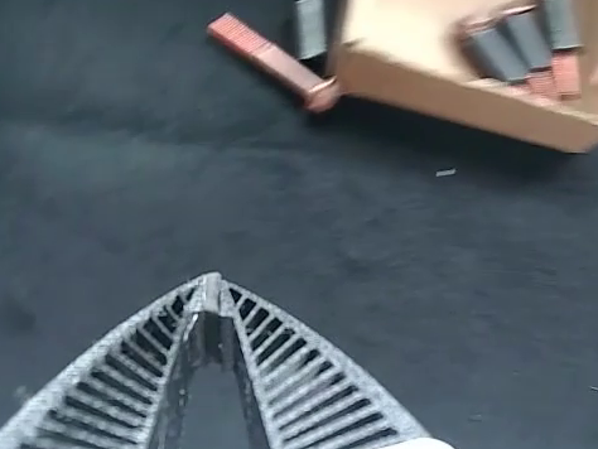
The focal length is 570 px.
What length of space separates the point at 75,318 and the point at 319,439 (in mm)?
183

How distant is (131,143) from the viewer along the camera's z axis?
0.27 metres

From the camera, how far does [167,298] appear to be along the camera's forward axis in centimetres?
11.9

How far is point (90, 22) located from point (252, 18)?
82mm

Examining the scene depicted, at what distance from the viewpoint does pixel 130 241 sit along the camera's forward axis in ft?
0.83

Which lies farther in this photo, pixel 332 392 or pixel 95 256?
pixel 95 256

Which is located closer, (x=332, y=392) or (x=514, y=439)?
(x=332, y=392)

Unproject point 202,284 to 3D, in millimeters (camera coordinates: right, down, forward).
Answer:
(-21, 13, 126)

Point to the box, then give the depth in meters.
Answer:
(468, 92), 0.269 meters

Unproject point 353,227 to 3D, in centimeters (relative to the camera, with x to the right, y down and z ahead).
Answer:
(2.7, 0.2, 28.1)

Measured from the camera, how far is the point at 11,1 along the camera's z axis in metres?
0.27

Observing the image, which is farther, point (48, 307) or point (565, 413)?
point (565, 413)

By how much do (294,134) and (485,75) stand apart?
10.6 cm

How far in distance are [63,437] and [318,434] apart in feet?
0.12

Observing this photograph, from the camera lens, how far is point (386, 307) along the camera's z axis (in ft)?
0.90

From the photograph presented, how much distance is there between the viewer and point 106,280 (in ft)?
0.81

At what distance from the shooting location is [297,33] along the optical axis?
300 mm

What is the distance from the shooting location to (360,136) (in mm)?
294
